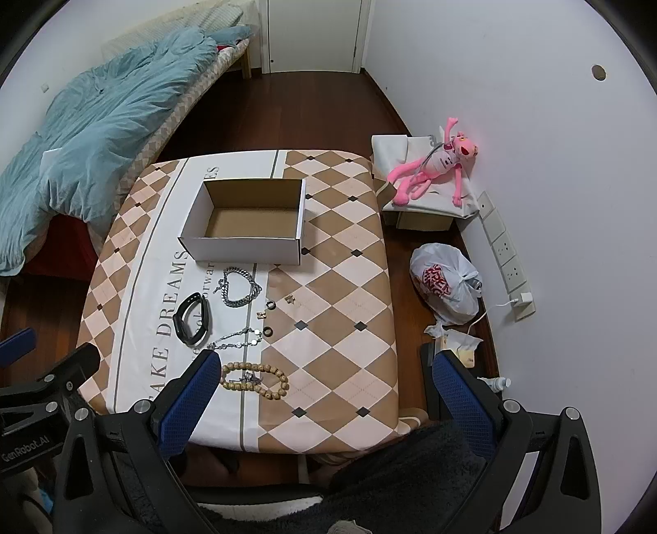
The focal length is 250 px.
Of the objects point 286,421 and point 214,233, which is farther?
point 214,233

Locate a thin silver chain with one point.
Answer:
(236,339)

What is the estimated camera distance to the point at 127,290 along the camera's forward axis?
346 mm

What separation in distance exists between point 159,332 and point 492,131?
102.2 centimetres

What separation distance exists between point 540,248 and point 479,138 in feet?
1.481

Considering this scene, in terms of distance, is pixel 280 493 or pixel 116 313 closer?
pixel 280 493

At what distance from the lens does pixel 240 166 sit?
486 millimetres

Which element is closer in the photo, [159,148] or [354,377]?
[354,377]

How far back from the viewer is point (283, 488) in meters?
0.279

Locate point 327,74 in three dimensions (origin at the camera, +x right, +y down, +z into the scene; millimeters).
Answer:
(8, -1924, 1799)

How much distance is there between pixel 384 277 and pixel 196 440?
0.377 metres

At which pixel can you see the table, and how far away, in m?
(345,288), 0.378 m

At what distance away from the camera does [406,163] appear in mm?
921

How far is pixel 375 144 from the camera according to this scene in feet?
3.094

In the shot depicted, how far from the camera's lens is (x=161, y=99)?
536mm

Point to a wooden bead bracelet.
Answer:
(255, 378)

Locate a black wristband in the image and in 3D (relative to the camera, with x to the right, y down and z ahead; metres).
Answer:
[193,318], at (-0.199, 0.059, 0.340)

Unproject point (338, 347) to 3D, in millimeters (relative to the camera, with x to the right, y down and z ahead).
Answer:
(17, 93, 339)

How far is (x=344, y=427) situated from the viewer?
291 millimetres

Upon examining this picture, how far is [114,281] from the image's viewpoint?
1.150 feet

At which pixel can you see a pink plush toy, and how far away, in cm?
[435, 169], 81.2 cm

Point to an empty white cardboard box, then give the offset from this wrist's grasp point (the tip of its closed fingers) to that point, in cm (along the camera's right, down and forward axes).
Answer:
(246, 222), offset (-13.9, -13.6, 28.8)

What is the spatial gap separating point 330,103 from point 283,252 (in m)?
1.646
